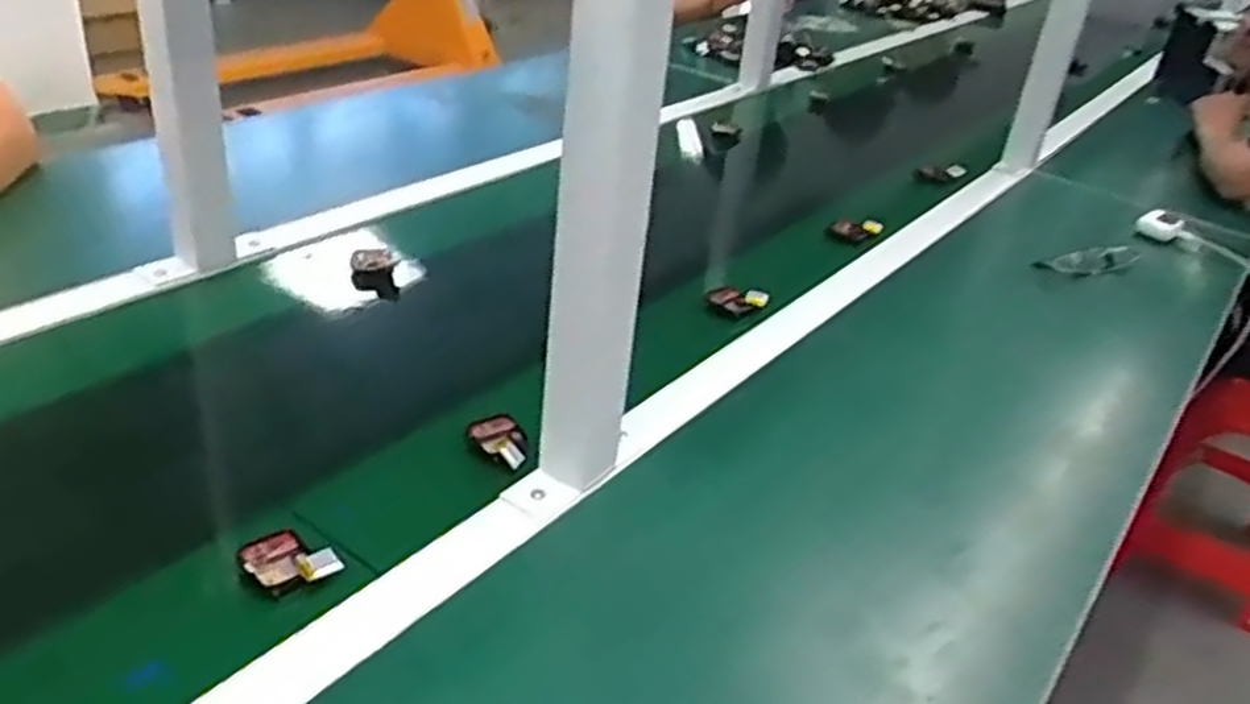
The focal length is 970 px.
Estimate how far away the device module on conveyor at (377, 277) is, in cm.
91.8
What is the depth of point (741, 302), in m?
0.92
